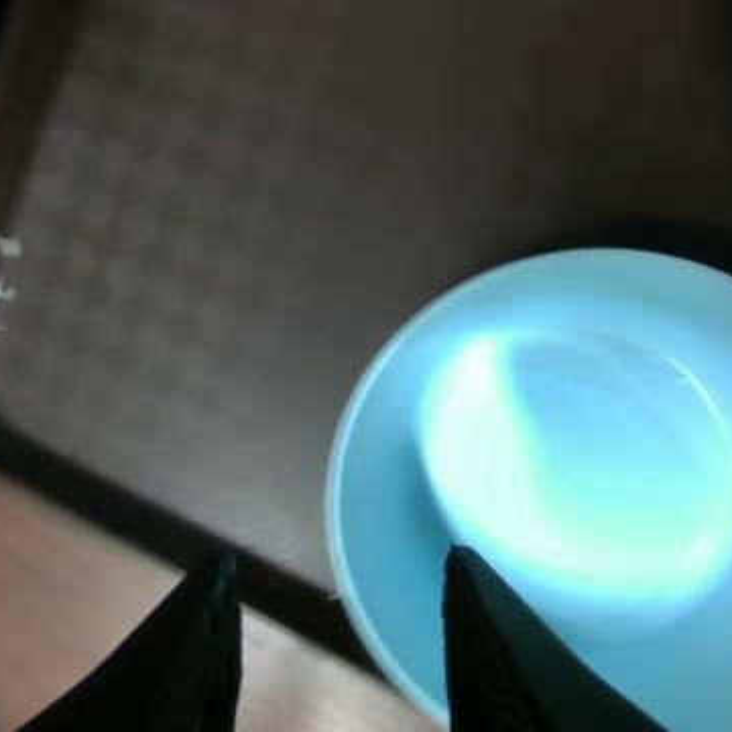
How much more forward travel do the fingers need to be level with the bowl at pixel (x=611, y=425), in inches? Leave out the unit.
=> 3.6
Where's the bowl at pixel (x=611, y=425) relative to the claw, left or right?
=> right
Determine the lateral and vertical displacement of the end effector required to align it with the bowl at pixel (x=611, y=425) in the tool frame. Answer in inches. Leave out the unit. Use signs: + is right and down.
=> 3.2, 0.9
